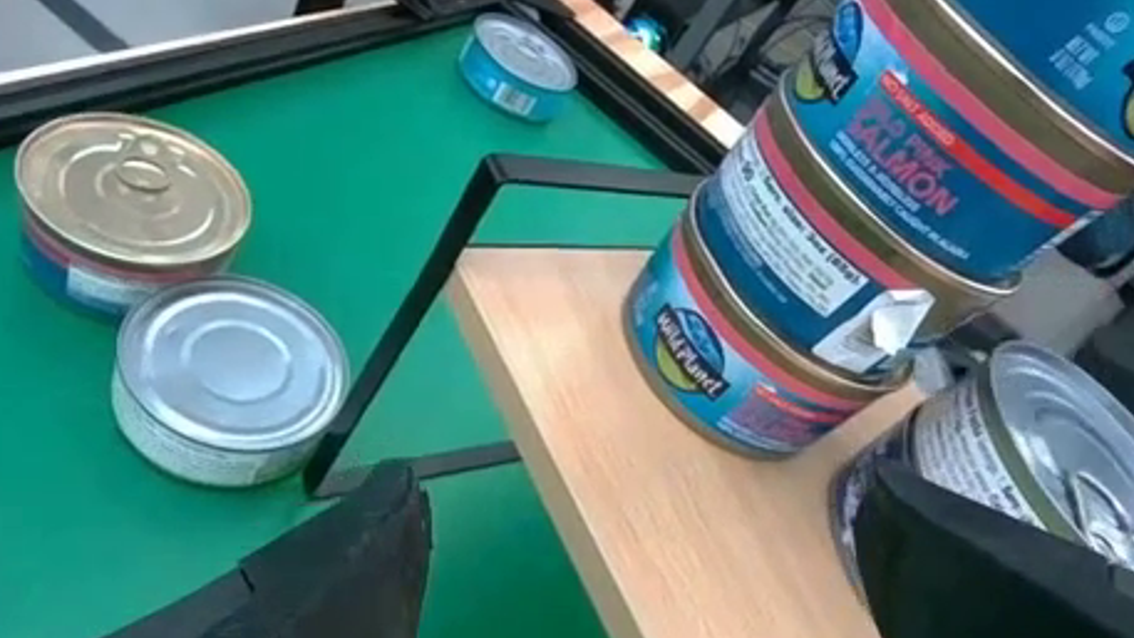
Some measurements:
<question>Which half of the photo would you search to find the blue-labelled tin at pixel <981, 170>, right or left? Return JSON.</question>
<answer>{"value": "right"}</answer>
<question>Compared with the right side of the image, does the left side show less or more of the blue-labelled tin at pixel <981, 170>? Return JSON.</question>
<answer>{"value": "less"}</answer>
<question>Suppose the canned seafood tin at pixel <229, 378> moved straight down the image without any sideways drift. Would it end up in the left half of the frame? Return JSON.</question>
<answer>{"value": "yes"}</answer>
